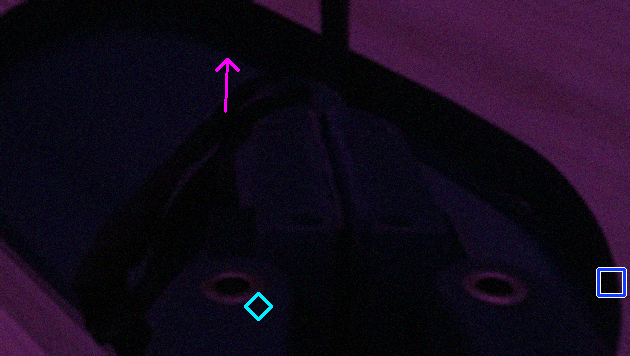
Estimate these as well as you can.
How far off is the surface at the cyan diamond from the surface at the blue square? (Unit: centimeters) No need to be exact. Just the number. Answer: 21
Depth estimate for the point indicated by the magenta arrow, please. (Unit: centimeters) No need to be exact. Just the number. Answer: 36
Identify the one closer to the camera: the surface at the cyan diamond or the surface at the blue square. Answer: surface at the cyan diamond
